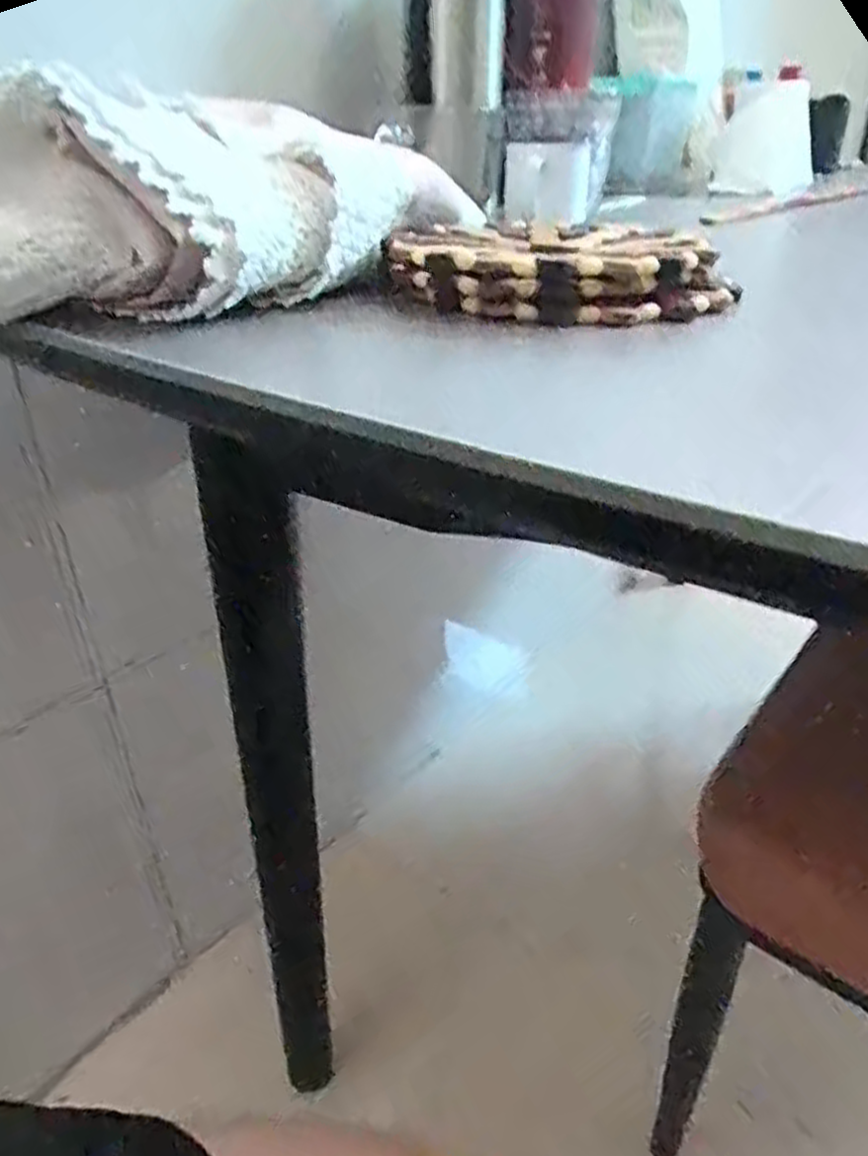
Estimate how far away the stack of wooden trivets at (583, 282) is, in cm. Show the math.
Edges: (388, 280), (740, 286)
True size ≈ 17.2 cm
Apparent size = sqrt((740 - 388)^2 + (286 - 280)^2) = 352 px
Focal length ≈ 780 px
Depth = focal length * true size / apparent size = 780 * 17.2 / 352 = 38.1 cm
